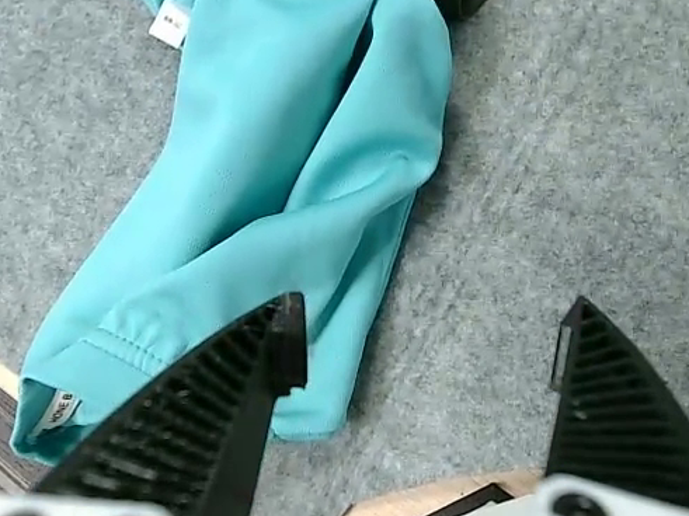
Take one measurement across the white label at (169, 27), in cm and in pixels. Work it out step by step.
Physical size ≈ 1.5 cm
Edges: (163, 41), (180, 5)
Size in the image = √((180 − 163)² + (41 − 5)²) = 40 px
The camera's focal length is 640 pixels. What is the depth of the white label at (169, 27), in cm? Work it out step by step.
Depth = focal length × physical size / size in the image = 640 × 1.5 / 40 = 24.0 cm
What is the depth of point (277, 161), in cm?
22.7
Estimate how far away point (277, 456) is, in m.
0.27
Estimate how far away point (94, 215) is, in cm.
29.9
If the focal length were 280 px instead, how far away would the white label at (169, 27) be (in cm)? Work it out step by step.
Depth = focal length × physical size / size in the image = 280 × 1.5 / 40 = 10.5 cm
